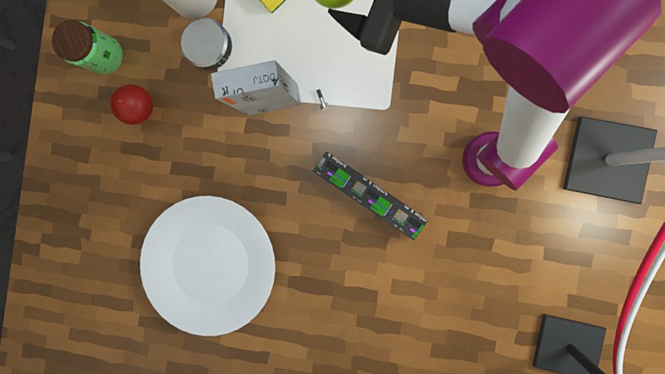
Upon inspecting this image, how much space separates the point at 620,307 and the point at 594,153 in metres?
0.255

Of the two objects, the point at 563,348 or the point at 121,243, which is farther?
the point at 121,243

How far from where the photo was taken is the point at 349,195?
833 mm

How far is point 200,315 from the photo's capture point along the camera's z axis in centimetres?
89.2

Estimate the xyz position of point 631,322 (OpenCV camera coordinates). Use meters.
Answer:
(0.384, 0.174, 0.647)

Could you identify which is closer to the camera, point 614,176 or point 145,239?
point 614,176

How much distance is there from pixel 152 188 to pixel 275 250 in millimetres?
252

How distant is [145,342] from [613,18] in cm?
89.1

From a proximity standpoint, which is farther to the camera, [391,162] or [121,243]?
[121,243]

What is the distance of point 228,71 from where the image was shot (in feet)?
2.345

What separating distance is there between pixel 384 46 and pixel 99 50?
0.523 meters

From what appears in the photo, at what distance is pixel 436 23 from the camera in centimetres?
54.3

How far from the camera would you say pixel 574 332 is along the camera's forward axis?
81.4cm

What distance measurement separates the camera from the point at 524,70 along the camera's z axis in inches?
11.98

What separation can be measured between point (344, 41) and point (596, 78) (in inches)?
24.41

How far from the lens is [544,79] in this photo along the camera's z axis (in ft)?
0.955

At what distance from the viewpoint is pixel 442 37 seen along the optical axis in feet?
2.794

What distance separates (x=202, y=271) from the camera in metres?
0.899

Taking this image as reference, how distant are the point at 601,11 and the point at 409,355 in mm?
700

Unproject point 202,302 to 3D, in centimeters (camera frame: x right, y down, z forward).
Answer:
(-23.1, 20.6, 89.9)

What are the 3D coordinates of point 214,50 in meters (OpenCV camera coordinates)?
(-0.201, -0.233, 0.860)
